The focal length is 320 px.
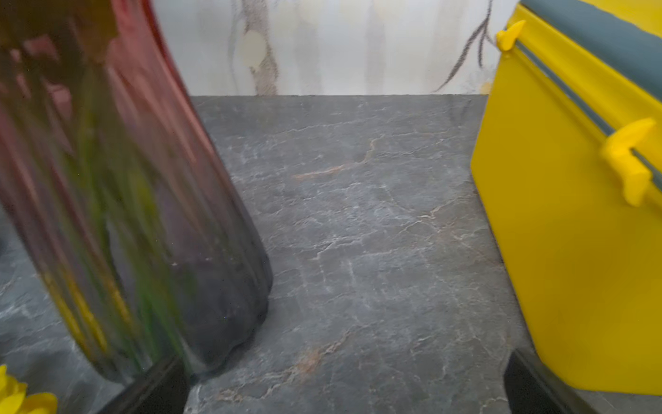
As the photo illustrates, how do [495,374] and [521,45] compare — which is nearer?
[495,374]

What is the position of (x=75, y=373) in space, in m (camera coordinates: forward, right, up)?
(0.199, -0.152, -0.092)

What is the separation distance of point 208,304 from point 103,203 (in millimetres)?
64

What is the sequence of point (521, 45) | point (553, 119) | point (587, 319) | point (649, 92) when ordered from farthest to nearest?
point (521, 45) > point (553, 119) > point (587, 319) > point (649, 92)

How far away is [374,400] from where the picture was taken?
0.602ft

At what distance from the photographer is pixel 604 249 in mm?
143

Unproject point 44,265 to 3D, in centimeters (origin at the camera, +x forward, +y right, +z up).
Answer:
(12.9, -11.2, -2.1)

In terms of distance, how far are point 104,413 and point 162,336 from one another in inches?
3.20

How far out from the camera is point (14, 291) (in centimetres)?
24.0

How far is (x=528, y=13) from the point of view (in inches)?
8.38

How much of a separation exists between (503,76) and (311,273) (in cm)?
21.1

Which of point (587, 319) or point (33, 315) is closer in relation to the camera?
point (587, 319)

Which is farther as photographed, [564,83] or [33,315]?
[33,315]

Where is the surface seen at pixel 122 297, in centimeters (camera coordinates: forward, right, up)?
(13.6, -8.6, -3.4)

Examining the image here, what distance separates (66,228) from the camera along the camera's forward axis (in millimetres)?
117

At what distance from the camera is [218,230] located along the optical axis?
147 mm

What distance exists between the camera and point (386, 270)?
0.24 m

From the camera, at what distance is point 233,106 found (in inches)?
17.41

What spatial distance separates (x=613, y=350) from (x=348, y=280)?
151 mm

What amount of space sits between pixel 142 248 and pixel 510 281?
0.24 m

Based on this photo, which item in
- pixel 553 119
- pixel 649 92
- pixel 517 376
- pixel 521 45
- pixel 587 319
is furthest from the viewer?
pixel 521 45

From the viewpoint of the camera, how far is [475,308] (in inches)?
8.70

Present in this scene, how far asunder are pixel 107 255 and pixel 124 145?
0.139 ft
